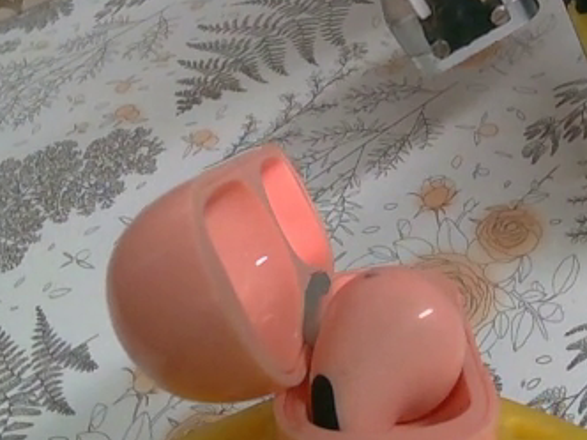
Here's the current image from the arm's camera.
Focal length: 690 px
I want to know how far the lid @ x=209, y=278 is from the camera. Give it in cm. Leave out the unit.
6
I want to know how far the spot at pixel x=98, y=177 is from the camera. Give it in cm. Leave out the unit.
37
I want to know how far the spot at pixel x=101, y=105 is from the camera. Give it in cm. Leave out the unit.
41
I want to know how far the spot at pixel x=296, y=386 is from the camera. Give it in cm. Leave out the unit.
7
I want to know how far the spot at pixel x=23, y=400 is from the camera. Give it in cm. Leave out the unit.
29
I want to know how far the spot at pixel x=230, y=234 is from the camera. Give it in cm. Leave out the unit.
7
